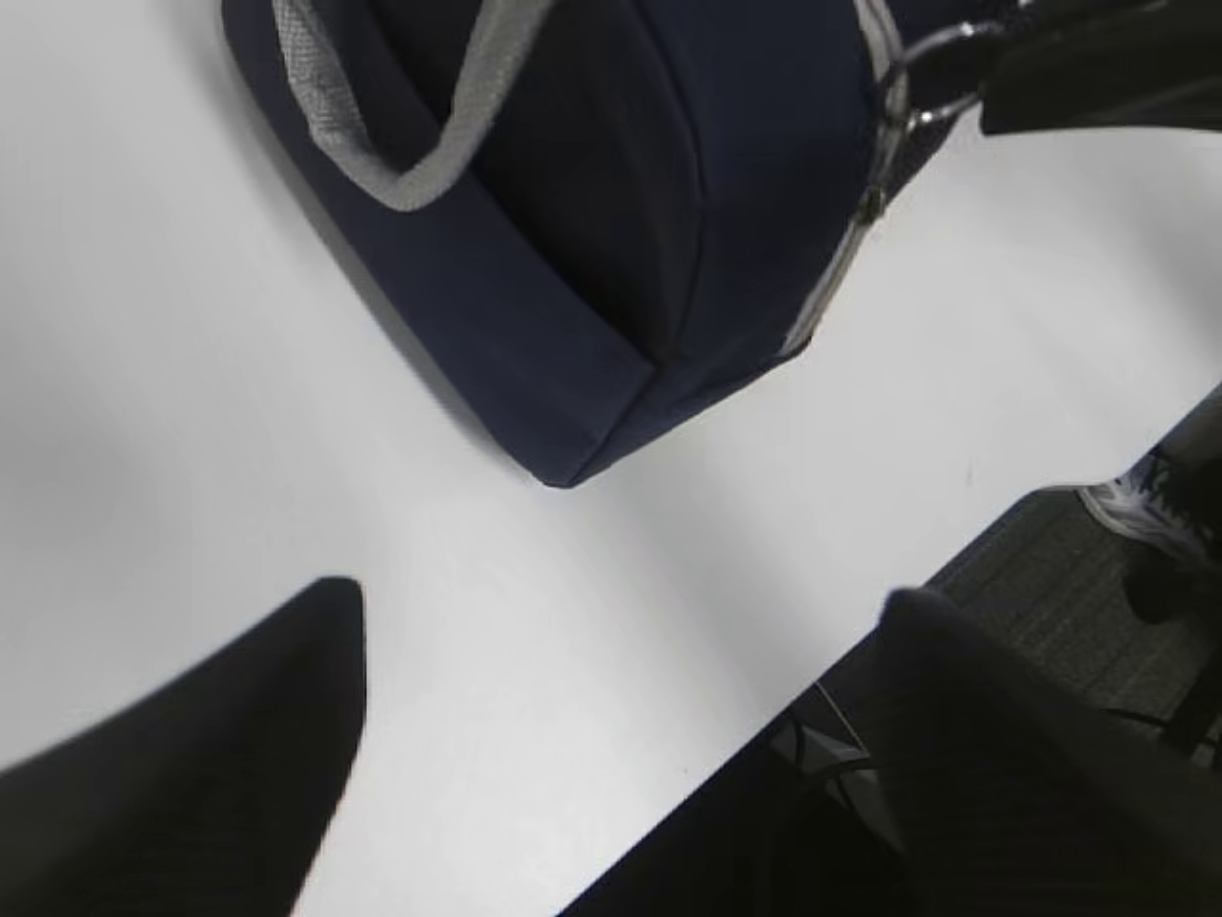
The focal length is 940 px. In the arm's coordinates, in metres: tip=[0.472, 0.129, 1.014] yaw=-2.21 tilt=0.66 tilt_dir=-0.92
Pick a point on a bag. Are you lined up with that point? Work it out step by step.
Bag: at (631, 191)
Spot straight below the gripper: (480, 676)
Gap right in the image ~ 0.015 m
Gap up in the image ~ 0.107 m
Image right, in the arm's axes = (cos(yaw), sin(yaw)) = (cos(-2.21), sin(-2.21)) = (-0.597, -0.803)
Image up, in the arm's axes = (-sin(yaw), cos(yaw)) = (0.803, -0.597)
Move = gap right * image right + gap up * image up = 0.015 * (-0.597, -0.803) + 0.107 * (0.803, -0.597) = (0.077, -0.076) m
Goal = tip + move = (0.472, 0.129) + (0.077, -0.076) = (0.549, 0.053) m
Length of the move = sqrt(0.077**2 + (-0.076)**2) = 0.108 m
Lined up (within 0.02 m)? 0.108 >= 0.02, so no
